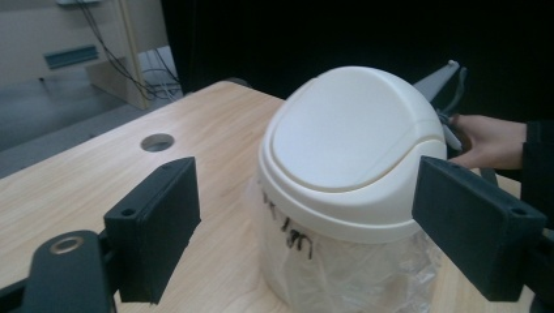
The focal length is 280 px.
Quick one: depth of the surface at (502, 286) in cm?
~6.8 cm
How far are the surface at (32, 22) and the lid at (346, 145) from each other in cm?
~146.8 cm
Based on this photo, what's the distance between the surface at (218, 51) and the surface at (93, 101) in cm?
~90.2 cm
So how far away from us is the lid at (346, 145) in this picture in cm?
~17.4 cm
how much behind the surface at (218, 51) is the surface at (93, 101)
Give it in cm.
~28.9 cm
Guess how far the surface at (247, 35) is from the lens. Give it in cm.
~132.2 cm
